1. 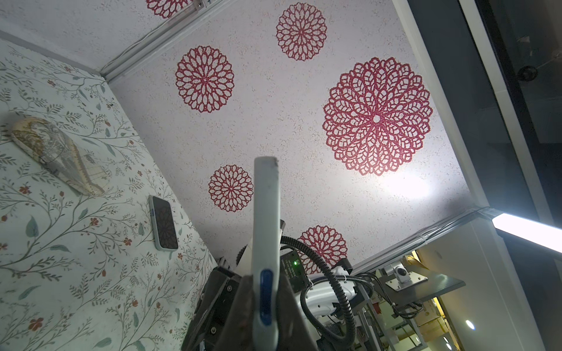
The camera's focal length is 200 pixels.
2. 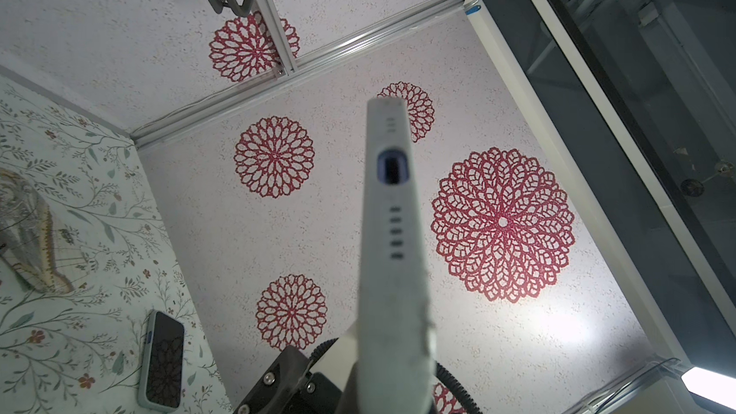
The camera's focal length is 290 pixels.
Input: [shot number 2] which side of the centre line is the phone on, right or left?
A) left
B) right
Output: A) left
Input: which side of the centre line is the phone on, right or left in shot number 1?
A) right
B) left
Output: B) left
